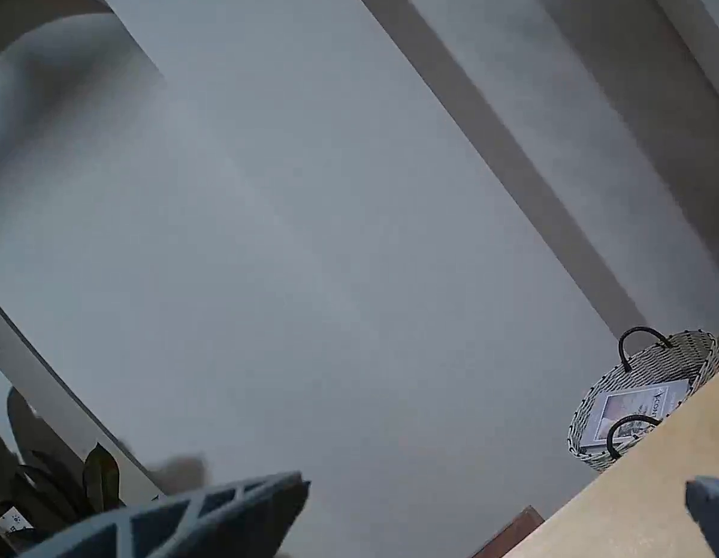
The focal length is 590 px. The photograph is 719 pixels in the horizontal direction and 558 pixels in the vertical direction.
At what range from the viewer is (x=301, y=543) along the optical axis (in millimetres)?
1756

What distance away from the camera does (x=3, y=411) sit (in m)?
1.55

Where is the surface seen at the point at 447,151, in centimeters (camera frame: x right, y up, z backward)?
(21.5, 33.2, -150.7)

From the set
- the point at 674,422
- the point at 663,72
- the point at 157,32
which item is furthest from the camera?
the point at 663,72

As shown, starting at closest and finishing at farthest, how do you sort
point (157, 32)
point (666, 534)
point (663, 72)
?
1. point (666, 534)
2. point (157, 32)
3. point (663, 72)

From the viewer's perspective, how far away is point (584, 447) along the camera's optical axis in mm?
1192

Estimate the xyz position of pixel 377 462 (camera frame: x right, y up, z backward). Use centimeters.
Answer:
(3.7, -54.7, -173.6)

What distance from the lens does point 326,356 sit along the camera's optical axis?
5.647ft

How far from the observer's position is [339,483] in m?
1.74

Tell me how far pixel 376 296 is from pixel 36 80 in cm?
112.8

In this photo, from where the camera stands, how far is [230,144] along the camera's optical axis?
1.51 meters

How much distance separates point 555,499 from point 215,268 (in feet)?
3.83

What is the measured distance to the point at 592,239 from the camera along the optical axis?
1.69 m

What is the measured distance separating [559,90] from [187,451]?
1.52 metres

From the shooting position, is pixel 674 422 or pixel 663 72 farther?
pixel 663 72

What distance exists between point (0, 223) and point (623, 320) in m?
1.84

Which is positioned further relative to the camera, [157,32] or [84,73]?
[84,73]

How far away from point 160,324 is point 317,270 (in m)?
0.46

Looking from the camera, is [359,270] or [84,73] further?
[84,73]

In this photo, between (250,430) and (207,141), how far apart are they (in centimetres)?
81.9

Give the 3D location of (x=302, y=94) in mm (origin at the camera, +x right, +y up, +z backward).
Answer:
(-147, 457, -1503)

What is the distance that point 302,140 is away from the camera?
1509 millimetres

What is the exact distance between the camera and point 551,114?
1678 millimetres
